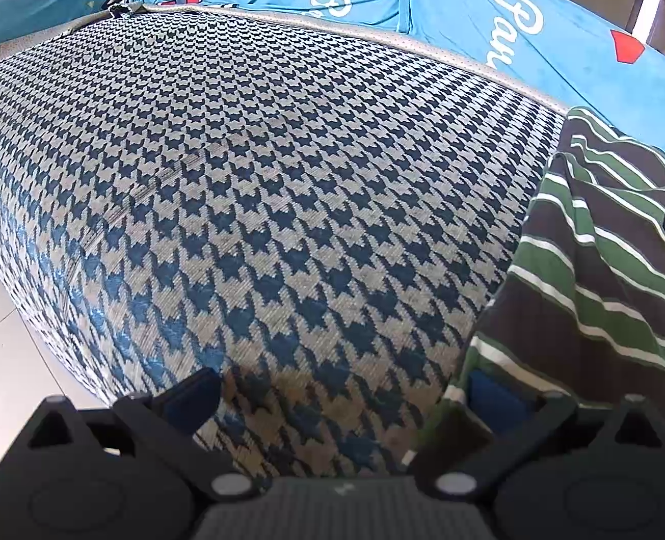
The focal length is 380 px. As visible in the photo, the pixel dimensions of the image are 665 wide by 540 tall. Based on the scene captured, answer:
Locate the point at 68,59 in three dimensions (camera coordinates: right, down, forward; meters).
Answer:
(-0.414, -0.332, 0.417)

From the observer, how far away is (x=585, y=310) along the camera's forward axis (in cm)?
17.4

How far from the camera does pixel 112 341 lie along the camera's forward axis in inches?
6.76

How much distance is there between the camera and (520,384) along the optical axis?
0.14 meters

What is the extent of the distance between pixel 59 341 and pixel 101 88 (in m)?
0.29

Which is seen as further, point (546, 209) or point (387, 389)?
point (546, 209)

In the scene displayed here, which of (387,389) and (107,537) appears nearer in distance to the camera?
(107,537)

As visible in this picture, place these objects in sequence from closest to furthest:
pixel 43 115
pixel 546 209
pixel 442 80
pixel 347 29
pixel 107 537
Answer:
pixel 107 537
pixel 546 209
pixel 43 115
pixel 442 80
pixel 347 29

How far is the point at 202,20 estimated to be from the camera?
54.1 cm

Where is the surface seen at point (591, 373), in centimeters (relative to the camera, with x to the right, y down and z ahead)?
(12.5, 4.9, 14.8)

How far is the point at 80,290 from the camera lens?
0.18m

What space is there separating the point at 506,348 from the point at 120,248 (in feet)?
0.66

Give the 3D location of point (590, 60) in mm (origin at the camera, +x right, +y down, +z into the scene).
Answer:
(364, -305, 387)

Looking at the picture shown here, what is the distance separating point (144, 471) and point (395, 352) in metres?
0.12

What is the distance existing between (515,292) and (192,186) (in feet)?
0.64

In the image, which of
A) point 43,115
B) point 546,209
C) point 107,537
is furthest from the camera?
point 43,115

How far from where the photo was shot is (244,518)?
0.160 ft

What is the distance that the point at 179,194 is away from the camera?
217mm

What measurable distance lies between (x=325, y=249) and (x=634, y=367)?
0.18 meters

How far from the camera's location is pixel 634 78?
363 millimetres

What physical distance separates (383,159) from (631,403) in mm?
235

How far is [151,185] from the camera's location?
21.8cm

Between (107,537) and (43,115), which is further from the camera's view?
(43,115)
